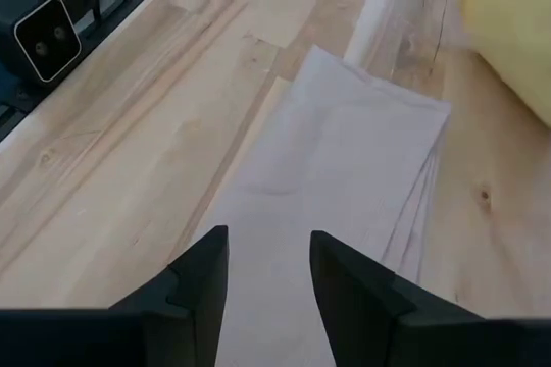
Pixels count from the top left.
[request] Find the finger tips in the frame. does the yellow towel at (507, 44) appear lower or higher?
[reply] In the frame, the yellow towel at (507, 44) appears higher than the finger tips.
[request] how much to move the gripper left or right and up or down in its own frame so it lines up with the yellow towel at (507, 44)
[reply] The sideways and vertical offset from the gripper's axis to the yellow towel at (507, 44) is 19.4 centimetres right and 6.9 centimetres up.
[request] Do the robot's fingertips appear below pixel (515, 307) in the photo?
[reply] No.
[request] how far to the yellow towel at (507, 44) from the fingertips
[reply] The fingertips are 27.0 centimetres from the yellow towel at (507, 44).
